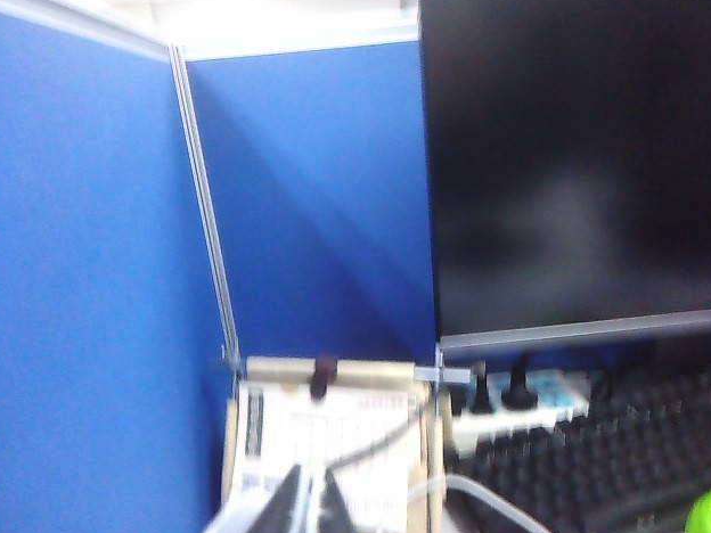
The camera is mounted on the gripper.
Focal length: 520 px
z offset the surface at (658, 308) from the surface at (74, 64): 15.8 cm
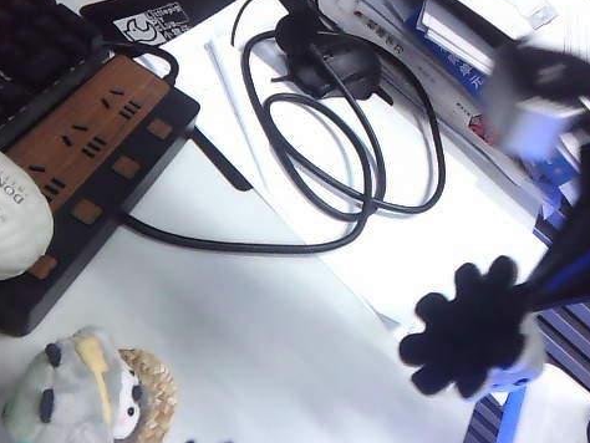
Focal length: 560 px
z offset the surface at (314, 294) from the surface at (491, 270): 7.4 cm
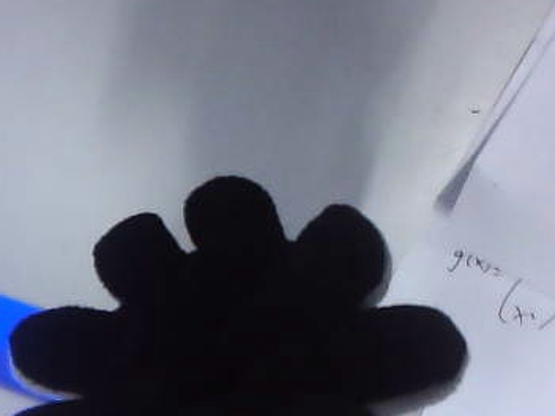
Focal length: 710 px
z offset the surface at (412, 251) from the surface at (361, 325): 8.4 cm
